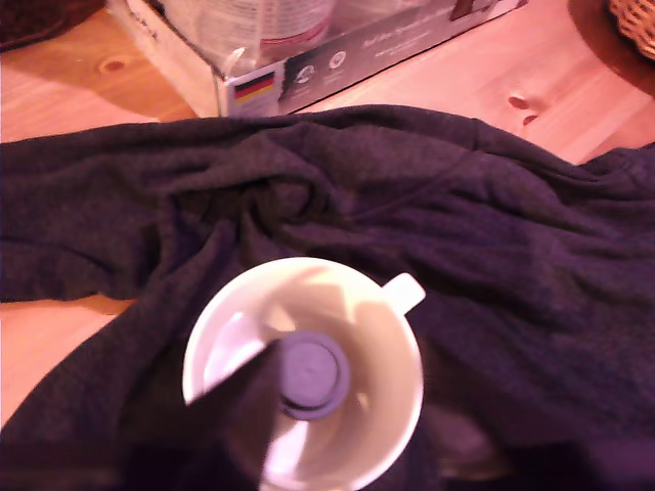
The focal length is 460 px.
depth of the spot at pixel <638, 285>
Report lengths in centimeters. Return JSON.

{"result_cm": 26.7}

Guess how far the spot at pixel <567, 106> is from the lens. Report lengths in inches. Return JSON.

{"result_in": 14.6}

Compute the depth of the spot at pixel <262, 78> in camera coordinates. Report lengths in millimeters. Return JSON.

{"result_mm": 259}

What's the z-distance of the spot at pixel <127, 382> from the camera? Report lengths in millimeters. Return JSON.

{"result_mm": 206}

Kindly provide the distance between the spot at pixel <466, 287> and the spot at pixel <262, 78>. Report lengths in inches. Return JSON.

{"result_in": 6.5}

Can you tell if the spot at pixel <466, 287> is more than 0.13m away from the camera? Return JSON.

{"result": true}

